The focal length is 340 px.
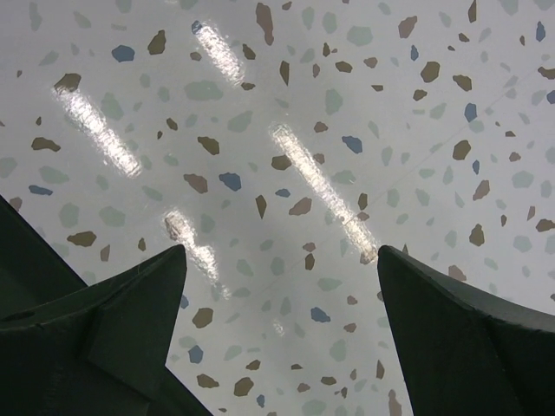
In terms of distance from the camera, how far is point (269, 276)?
11.07 inches

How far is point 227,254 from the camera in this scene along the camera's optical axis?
0.901ft

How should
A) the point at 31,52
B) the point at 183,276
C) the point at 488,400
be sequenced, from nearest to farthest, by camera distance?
the point at 488,400 < the point at 183,276 < the point at 31,52

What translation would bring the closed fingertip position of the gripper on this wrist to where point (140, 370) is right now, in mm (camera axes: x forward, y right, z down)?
(-47, -42, 30)

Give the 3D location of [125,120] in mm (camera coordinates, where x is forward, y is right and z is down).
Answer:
(254, -119, -69)

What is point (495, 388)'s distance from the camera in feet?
0.221

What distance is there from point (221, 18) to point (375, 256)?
0.738ft

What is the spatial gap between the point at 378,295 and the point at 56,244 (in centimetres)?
26.2

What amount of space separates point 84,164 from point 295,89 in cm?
17.0

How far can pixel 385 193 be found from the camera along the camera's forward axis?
0.286 meters

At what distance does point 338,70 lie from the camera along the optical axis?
270 millimetres

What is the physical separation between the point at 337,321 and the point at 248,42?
238mm

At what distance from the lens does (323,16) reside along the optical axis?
0.867ft

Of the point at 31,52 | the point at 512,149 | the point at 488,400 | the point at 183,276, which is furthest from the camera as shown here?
the point at 512,149

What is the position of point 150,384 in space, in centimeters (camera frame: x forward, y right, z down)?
(11.0, -4.4, 5.6)

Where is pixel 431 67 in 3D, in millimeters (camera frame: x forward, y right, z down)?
(280, 122, -121)

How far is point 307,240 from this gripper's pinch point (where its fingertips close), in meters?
0.134

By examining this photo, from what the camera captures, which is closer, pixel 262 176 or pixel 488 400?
pixel 488 400

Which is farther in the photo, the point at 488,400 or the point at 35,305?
the point at 35,305

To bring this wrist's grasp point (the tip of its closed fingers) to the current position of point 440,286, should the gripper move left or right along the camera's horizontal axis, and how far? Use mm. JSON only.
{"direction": "right", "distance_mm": 45}

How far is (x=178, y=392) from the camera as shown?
0.281 meters

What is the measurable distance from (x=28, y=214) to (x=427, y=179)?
0.318 m

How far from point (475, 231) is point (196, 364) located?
0.267 m

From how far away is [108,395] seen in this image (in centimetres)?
8.4

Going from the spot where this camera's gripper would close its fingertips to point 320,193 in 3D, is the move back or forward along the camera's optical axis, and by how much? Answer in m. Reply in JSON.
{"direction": "forward", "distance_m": 0.130}

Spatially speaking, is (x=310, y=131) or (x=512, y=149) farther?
(x=512, y=149)

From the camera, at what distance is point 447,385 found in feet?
0.284
